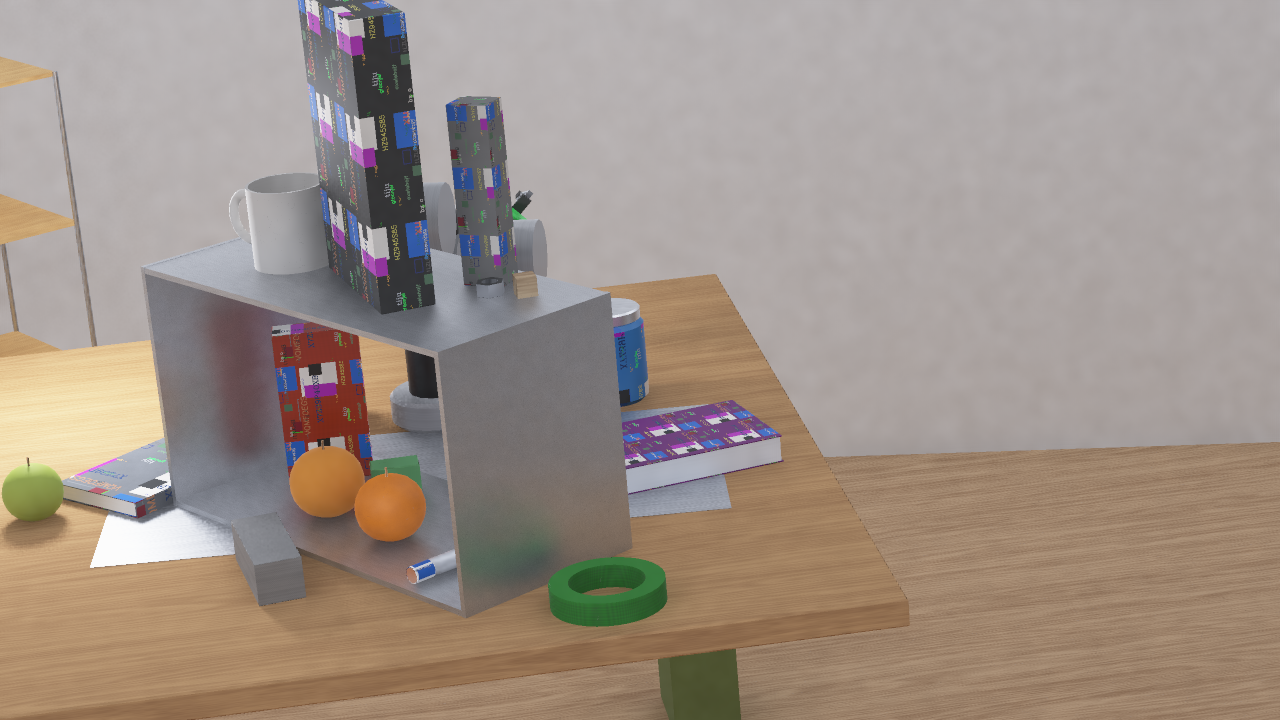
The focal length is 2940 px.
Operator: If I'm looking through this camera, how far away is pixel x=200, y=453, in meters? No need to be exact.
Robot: Around 3.2 m.
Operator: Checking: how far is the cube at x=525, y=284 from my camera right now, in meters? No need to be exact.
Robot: It's roughly 2.9 m from the lens.
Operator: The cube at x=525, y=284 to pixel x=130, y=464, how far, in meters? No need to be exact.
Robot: About 0.6 m, straight-line.
